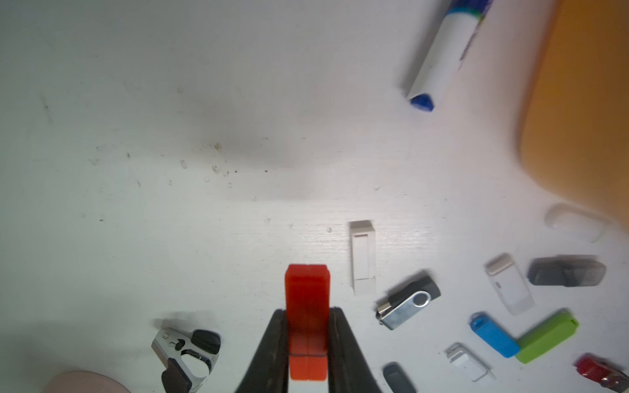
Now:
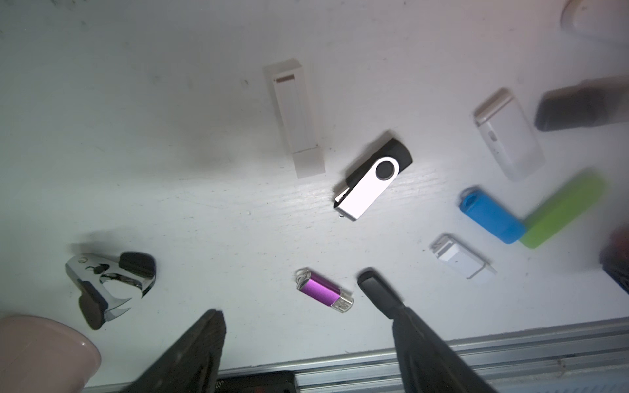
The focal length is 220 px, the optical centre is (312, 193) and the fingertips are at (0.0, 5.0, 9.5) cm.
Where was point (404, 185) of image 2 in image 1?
[430, 305]
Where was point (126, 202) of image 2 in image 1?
[214, 293]
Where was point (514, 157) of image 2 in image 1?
[513, 300]
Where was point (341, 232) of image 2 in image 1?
[377, 333]
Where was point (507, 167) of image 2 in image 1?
[508, 305]
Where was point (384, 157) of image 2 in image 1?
[421, 291]
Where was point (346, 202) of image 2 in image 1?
[388, 317]
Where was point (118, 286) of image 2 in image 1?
[192, 362]
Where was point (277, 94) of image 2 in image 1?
[354, 243]
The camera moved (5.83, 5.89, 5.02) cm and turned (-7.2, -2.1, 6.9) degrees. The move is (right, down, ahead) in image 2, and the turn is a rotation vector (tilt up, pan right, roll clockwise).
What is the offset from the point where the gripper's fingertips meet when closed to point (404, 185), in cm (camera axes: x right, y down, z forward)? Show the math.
Match in image 1: (430, 305)
Lens distortion: small, but non-square pixels can throw off triangulation
Estimated depth ~ 14.8 cm
Right of the camera = (x - centre x) * depth / focal length = (404 - 312) * 14.8 / 220 = 6.2 cm
Down from the camera = (y - centre y) * depth / focal length = (185 - 193) * 14.8 / 220 = -0.5 cm
Offset = (right, down, depth) - fingertips = (6.2, -0.5, 14.8) - (0.0, 5.0, 9.5) = (6.2, -5.5, 5.3) cm
Would the fingertips close on that exact spot? no
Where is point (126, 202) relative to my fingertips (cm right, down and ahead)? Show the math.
Match in image 1: (214, 293)
Lens distortion: small
Corrected for the turn = (214, 293) rotated by (7.2, 2.1, -6.9) degrees = (238, 270)
Parallax in x = 238 - 126 = 112 px
Pixels from centre = 238 - 312 = -74 px
Depth = (focal length * move right - pixels from centre * move ahead) / parallax = (220 * 5.83 - (-74) * 5.02) / 112 = (1282.6 - (-371.48)) / 112 = 1654.08 / 112 = 14.8 cm
Right of the camera = (x - centre x) * depth / focal length = (126 - 312) * 14.8 / 220 = -12.5 cm
Down from the camera = (y - centre y) * depth / focal length = (202 - 193) * 14.8 / 220 = 0.6 cm
Offset = (right, down, depth) - fingertips = (-12.5, 0.6, 14.8) - (0.0, 5.0, 9.5) = (-12.5, -4.4, 5.3) cm
Would the fingertips close on that exact spot? no
